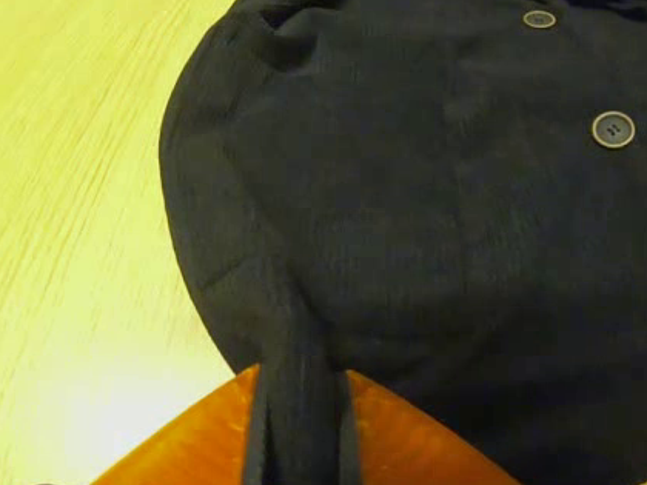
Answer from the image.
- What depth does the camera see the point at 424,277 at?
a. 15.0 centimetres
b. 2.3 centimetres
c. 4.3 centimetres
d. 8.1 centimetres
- a
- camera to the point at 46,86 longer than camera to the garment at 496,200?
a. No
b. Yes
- b
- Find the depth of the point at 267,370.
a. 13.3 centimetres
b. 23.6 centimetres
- a
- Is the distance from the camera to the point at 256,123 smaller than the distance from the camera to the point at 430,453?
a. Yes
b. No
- b
